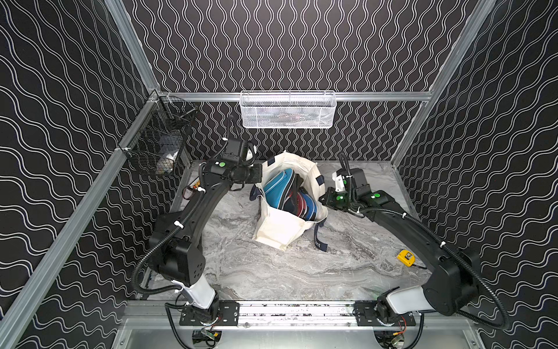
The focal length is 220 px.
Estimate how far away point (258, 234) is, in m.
0.853
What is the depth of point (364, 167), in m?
1.203
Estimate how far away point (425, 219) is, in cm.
101.6
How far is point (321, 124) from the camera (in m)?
0.926
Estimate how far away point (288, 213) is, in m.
0.731
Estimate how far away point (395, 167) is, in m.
1.273
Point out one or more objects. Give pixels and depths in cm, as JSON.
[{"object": "white wire mesh basket", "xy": [288, 108], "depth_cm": 129.6}]
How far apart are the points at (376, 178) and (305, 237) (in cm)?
52.9
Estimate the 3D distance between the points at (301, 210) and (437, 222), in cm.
59.8
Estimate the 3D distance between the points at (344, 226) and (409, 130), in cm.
59.6
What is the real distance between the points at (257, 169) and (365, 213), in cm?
35.9
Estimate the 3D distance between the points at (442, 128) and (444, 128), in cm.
1.3
